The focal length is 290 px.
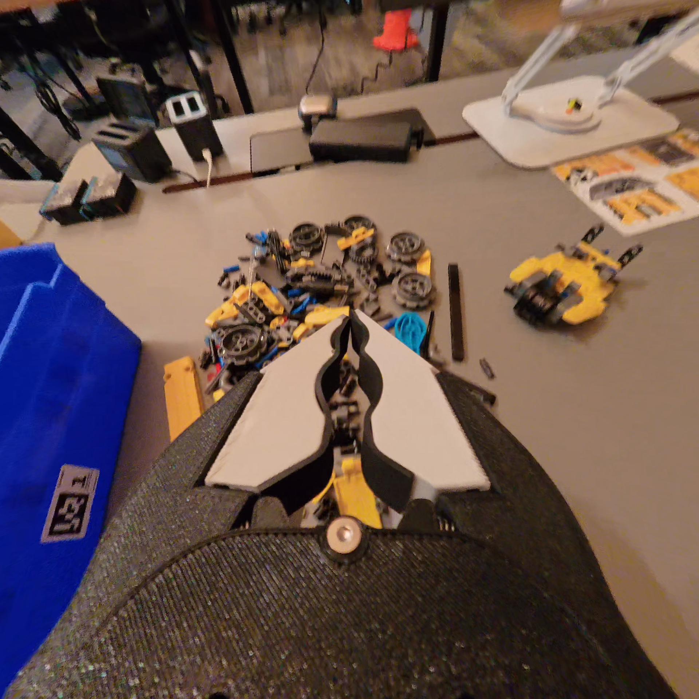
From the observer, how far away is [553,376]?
0.226 m

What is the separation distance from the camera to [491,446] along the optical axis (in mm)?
72

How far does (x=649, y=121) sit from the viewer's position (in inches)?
14.56

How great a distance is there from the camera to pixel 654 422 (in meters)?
0.204

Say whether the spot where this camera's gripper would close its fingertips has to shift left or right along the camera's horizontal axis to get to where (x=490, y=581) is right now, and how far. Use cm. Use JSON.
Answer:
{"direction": "right", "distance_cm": 2.2}

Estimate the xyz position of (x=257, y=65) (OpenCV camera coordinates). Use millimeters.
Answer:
(-761, -2350, 2429)

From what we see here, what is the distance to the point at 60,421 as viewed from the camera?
0.177 meters

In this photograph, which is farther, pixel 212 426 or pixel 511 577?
pixel 212 426

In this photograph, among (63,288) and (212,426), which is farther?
(63,288)

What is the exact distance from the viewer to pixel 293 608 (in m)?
0.043

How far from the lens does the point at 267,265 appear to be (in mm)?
287

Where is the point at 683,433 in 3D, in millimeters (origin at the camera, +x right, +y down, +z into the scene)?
(227, 57, 199)

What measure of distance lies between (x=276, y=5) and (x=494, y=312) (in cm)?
426.4

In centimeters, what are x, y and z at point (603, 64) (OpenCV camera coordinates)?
(39.6, -44.3, 45.6)

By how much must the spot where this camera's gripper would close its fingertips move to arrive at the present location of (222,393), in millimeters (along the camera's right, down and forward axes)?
(-101, 49, 80)

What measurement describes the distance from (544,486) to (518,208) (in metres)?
0.345

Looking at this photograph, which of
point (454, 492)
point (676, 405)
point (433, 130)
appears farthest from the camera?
point (433, 130)

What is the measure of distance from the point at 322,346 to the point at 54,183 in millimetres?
524

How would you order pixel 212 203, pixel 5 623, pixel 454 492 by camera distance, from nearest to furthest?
pixel 454 492
pixel 5 623
pixel 212 203

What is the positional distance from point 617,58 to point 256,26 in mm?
3867

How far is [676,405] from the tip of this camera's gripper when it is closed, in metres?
0.245

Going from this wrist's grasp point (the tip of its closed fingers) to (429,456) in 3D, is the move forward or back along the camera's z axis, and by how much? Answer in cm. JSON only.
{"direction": "back", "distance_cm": 8.2}

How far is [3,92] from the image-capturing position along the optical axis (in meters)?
2.567

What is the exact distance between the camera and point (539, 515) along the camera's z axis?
2.32 inches

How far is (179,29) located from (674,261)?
199.0cm

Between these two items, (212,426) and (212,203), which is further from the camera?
(212,203)

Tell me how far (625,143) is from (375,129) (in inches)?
12.00
